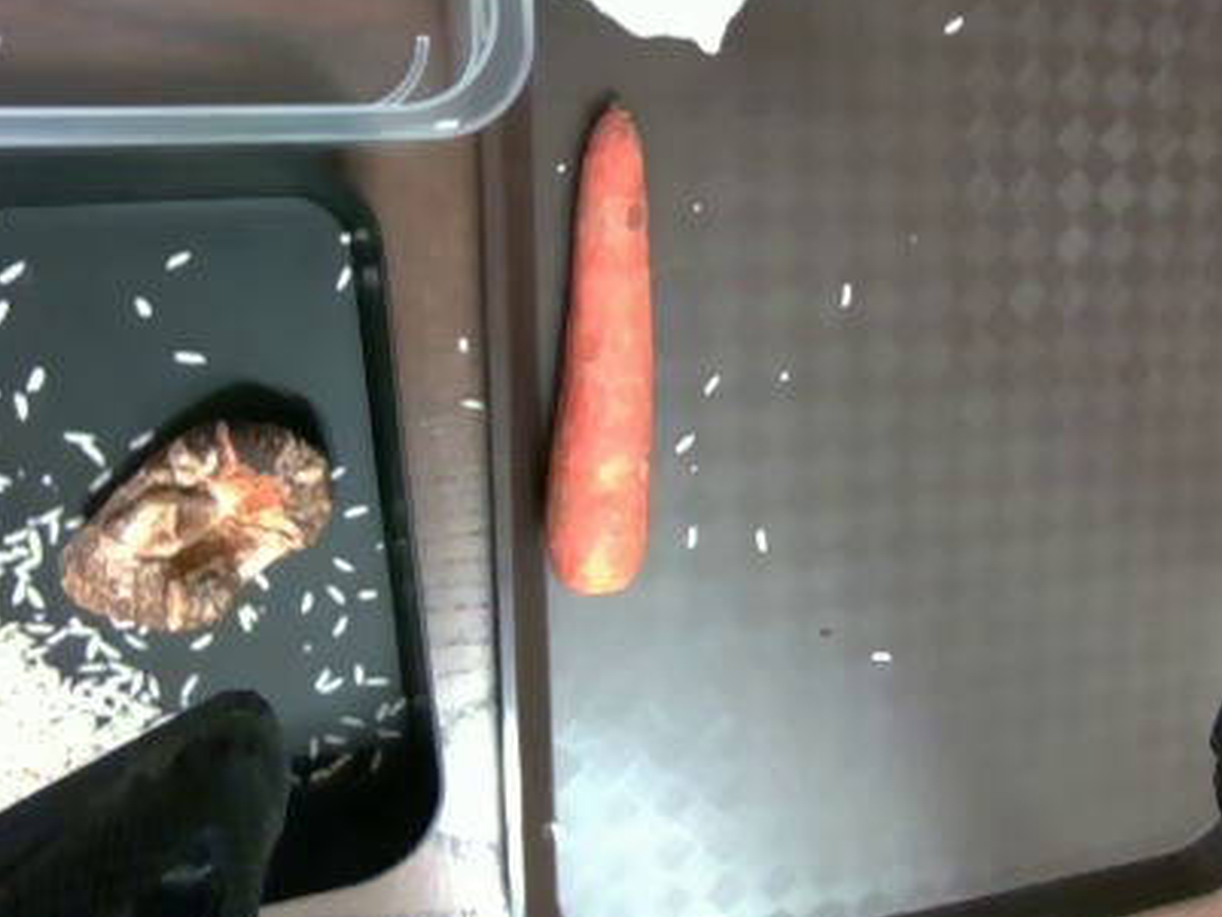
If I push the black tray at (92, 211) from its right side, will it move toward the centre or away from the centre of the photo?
away from the centre
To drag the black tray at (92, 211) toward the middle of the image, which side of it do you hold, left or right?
right
